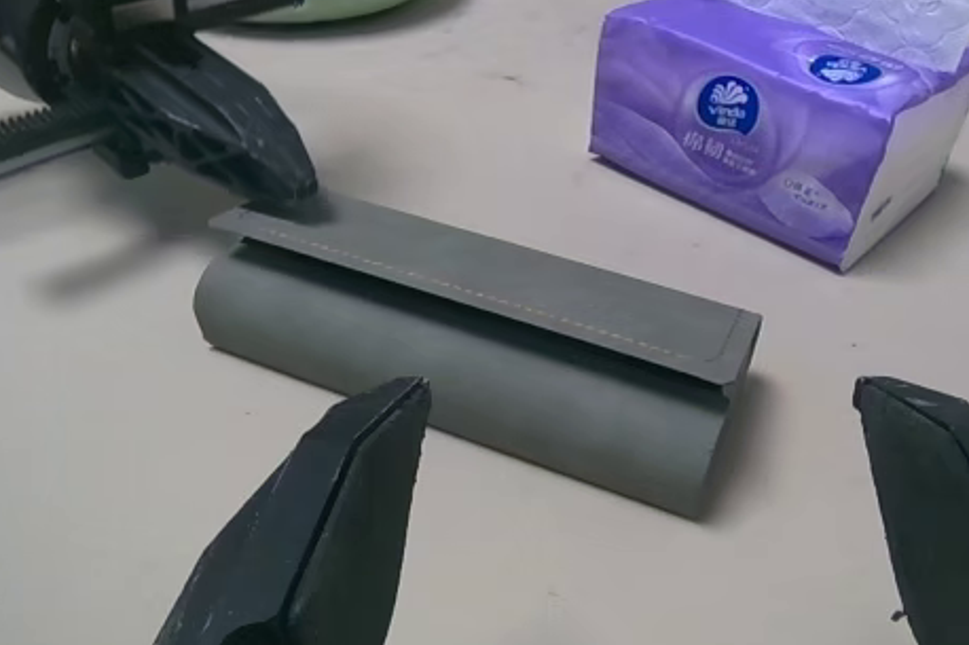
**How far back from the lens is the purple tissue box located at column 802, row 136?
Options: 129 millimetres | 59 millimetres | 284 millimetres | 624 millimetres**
284 millimetres

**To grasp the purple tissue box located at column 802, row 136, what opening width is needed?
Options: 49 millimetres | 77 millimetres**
77 millimetres

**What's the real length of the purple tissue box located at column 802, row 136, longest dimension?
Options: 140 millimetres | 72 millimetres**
140 millimetres

